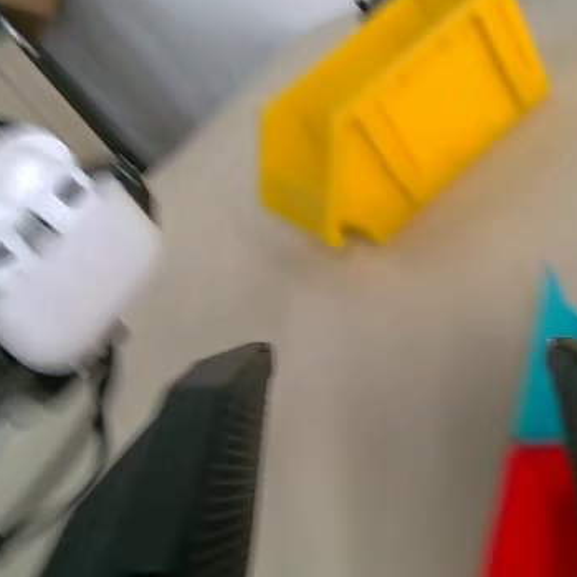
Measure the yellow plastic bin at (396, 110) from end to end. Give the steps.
Actual size: about 18.4 cm
Endpoints: (281, 216), (516, 0)
Size in pixels = sqrt((516 - 281)^2 + (216 - 0)^2) = 319 px
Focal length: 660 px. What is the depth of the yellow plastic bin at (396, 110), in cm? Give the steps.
Depth = focal length * actual size / size in pixels = 660 * 18.4 / 319 = 38.1 cm
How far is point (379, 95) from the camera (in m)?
0.33
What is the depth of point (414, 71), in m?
0.34
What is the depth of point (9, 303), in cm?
15.8
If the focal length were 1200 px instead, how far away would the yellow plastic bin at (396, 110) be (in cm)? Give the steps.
Depth = focal length * actual size / size in pixels = 1200 * 18.4 / 319 = 69.2 cm
